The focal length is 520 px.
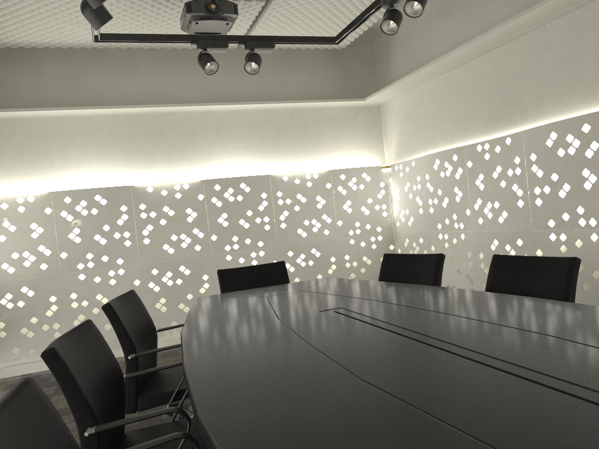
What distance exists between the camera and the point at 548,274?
202 centimetres

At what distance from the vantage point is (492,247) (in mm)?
3852

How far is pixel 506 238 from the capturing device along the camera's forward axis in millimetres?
3574

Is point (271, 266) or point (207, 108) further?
point (207, 108)

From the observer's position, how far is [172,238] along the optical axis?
450 cm

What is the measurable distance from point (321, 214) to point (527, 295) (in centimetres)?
283

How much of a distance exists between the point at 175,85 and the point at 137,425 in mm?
2900

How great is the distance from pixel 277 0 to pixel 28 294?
9.66 feet

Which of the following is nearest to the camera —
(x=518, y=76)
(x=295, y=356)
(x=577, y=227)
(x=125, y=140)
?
(x=295, y=356)

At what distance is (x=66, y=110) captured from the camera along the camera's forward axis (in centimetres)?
402

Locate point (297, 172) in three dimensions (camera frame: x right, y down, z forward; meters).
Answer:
(-0.02, -0.48, 4.76)

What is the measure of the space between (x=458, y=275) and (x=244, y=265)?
5.95 feet

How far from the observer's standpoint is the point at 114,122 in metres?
4.35

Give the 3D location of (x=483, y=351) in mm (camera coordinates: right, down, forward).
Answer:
(433, 298, 1220)

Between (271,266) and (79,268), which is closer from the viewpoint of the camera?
(271,266)

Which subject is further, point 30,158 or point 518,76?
point 30,158

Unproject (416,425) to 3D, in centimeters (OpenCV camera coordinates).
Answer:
(19, 33, 85)

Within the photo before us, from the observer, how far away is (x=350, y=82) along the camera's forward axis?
5.09 meters

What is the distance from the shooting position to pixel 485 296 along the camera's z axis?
1880 mm

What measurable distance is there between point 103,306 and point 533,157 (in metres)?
2.77

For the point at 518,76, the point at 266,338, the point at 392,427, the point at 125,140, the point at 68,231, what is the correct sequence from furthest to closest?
the point at 125,140 > the point at 68,231 > the point at 518,76 > the point at 266,338 > the point at 392,427

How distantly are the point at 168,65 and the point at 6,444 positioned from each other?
415 centimetres

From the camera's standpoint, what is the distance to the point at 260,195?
15.1 ft
